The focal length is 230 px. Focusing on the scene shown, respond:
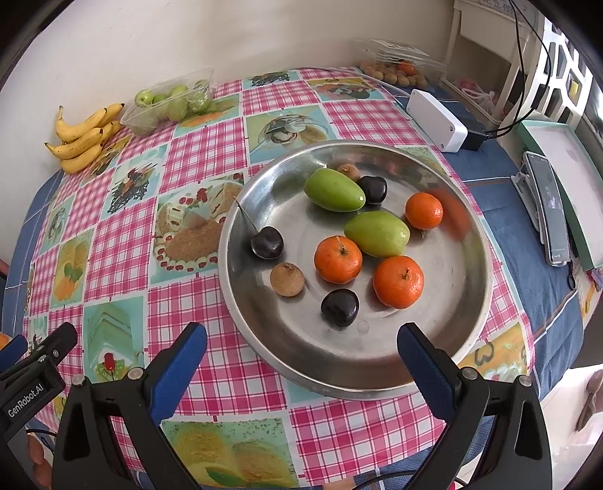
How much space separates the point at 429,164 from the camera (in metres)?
0.198

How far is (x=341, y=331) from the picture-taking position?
0.568 feet

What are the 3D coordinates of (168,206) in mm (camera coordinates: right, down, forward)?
(-157, -63, 238)

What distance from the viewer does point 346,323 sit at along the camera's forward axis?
15.9 cm

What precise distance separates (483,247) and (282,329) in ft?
0.622

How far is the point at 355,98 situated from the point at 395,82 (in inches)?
5.45

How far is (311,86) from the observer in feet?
1.097

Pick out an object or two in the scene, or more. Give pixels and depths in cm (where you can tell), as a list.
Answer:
- round metal tray (339, 373): 14.5 cm
- white box (437, 119): 23.7 cm
- stand (531, 202)

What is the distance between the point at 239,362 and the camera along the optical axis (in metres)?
0.167

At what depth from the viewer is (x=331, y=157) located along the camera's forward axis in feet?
0.729

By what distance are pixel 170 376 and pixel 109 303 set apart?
0.211 meters

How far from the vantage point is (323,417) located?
144mm

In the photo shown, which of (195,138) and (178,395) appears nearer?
(178,395)

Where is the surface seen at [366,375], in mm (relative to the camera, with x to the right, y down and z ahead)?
(46, 81, 144)

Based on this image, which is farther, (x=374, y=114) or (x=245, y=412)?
(x=374, y=114)

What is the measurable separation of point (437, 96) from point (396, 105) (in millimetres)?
156

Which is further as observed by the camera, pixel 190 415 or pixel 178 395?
pixel 190 415

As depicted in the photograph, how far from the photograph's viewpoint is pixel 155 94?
32.1 cm
